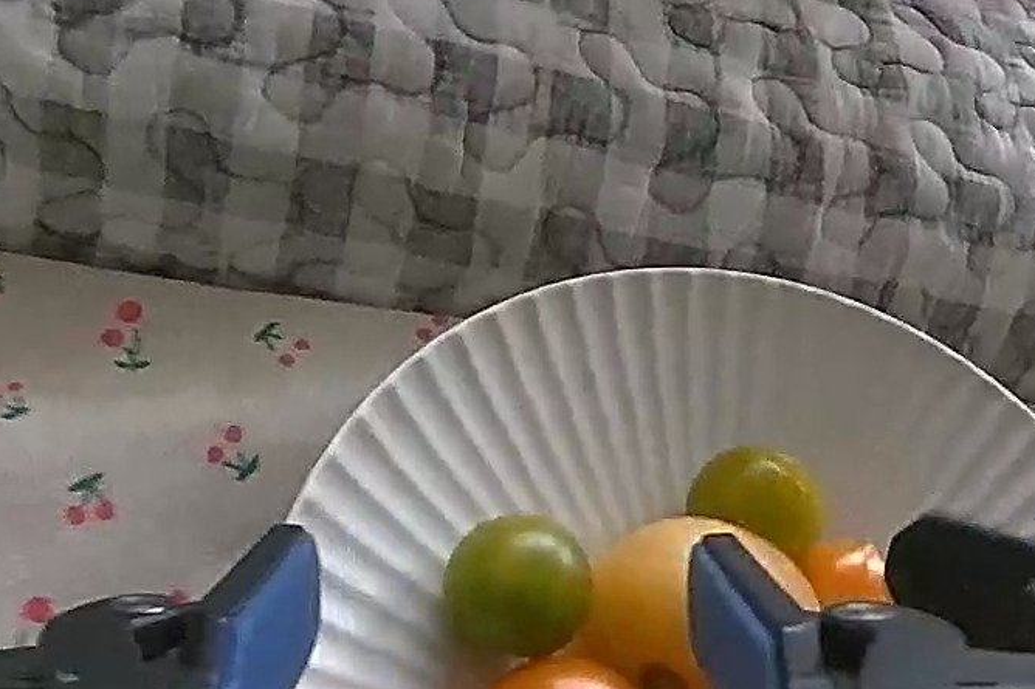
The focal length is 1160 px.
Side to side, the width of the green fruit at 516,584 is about 0.027 m.
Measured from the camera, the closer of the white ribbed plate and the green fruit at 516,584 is the green fruit.
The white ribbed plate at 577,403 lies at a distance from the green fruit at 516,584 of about 0.055 m.
